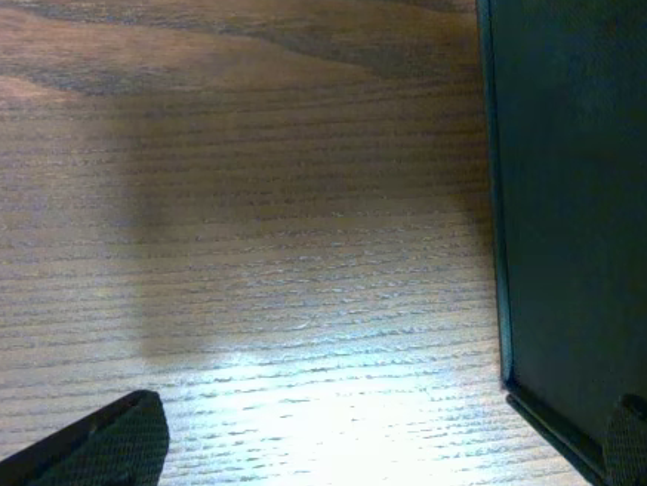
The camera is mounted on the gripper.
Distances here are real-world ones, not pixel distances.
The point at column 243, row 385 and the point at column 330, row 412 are 0.029m apart.
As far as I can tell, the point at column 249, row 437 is 0.154m from the camera.
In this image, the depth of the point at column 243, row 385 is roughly 0.153m.
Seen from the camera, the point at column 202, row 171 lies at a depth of 0.147m.
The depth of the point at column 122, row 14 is 0.143m.
